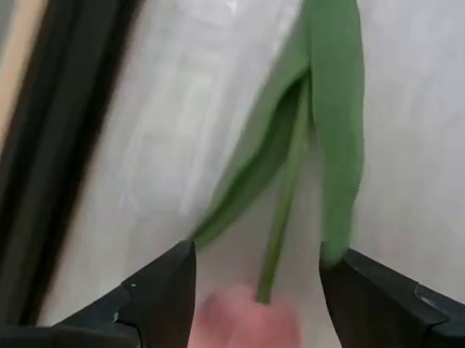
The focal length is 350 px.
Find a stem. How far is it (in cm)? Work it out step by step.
Location: (300, 129)
Endpoints: (263, 303), (308, 88)
Span in the image = √((308 − 263)² + (303 − 88)²) = 220 px
Real span ≈ 7.5 cm
Distance from the camera = focal length × real span ÷ span in the image = 350 × 7.5 ÷ 220 = 11.9 cm
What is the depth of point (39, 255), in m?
0.127
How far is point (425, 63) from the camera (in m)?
0.114
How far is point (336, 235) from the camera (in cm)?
11.5
